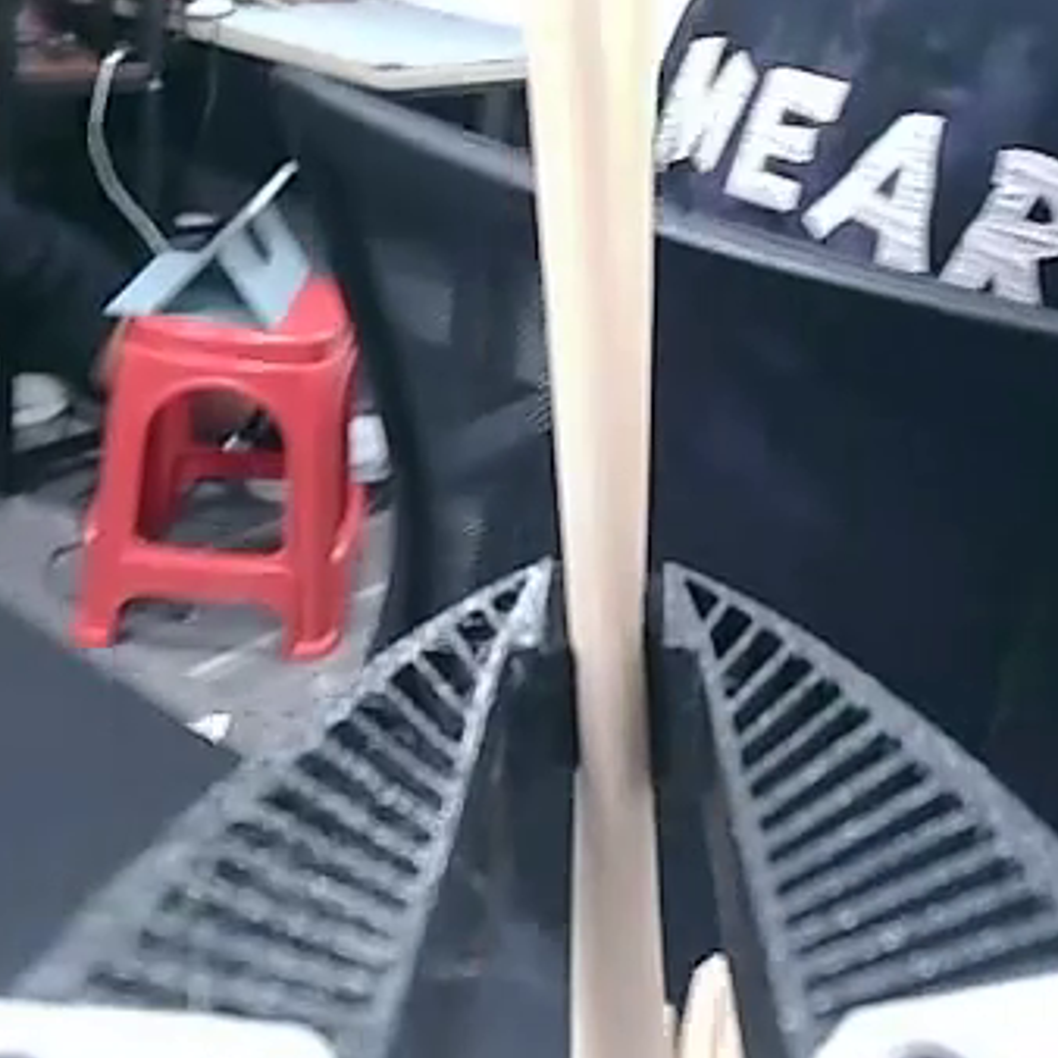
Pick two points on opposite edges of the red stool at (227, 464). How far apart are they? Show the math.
True span ≈ 30.7 cm
Edges: (104, 457), (348, 471)
Span in the image = sqrt((348 - 104)^2 + (471 - 457)^2) = 244 px
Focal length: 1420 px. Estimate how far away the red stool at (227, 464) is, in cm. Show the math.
Depth = focal length * true span / span in the image = 1420 * 30.7 / 244 = 178.7 cm
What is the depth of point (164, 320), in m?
1.81
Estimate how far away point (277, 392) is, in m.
1.79
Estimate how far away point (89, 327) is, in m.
2.00
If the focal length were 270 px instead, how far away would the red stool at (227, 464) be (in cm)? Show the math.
Depth = focal length * true span / span in the image = 270 * 30.7 / 244 = 34.0 cm
